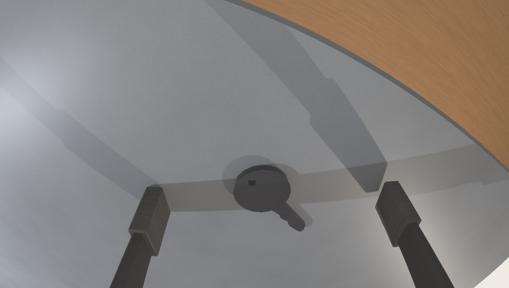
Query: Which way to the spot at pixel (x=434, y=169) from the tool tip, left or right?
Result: Right
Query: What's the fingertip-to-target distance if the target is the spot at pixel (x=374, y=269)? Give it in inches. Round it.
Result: 5 in
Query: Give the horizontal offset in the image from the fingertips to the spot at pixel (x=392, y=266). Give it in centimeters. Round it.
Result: Right by 10 cm
